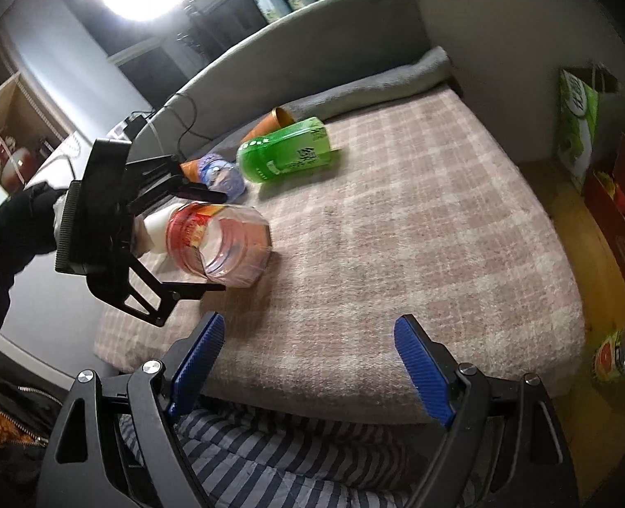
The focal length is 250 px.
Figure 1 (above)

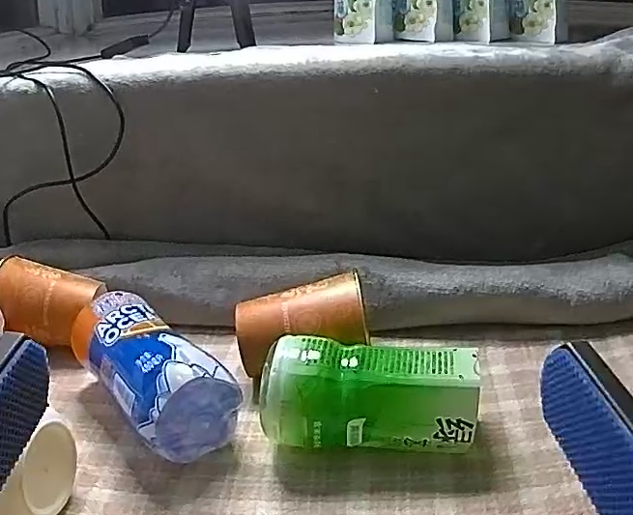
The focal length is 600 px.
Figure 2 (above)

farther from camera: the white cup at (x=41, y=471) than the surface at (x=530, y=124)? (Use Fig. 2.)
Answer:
nope
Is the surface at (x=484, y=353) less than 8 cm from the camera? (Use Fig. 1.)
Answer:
nope
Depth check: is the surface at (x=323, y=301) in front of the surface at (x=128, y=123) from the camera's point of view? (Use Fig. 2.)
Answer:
yep
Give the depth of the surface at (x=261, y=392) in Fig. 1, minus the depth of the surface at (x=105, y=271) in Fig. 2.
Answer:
-28.2 cm
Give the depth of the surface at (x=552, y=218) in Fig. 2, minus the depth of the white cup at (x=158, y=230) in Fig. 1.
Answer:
12.6 cm
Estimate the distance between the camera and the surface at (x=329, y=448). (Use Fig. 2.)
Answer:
34.6 cm
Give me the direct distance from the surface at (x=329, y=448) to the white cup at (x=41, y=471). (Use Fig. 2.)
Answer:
16.5 cm
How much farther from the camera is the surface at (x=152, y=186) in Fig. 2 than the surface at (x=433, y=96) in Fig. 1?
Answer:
19.7 cm
